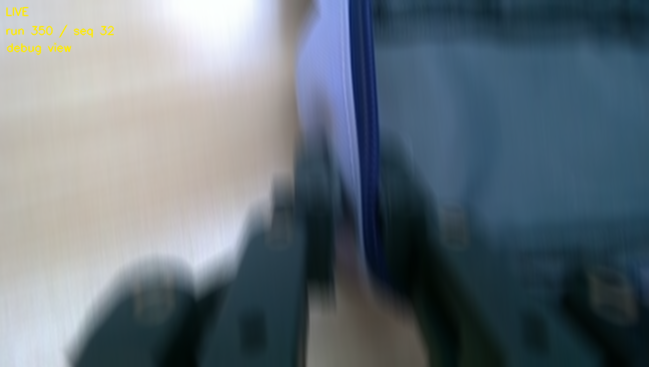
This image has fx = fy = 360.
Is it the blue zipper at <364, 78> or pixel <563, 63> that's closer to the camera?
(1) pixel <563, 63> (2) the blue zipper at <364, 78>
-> (2)
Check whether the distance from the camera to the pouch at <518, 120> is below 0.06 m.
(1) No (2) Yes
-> (1)
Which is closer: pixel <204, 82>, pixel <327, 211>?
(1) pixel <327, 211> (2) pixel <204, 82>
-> (1)
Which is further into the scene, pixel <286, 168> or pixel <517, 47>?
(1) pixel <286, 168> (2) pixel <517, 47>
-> (2)
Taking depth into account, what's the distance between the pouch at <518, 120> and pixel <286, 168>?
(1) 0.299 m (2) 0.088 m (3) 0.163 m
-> (2)
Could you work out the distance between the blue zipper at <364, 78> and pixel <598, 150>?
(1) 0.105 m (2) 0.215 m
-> (1)
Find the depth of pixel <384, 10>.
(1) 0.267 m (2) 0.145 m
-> (2)
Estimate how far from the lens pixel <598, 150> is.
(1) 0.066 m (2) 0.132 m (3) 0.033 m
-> (2)
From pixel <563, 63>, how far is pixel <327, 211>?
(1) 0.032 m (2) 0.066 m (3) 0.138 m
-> (3)
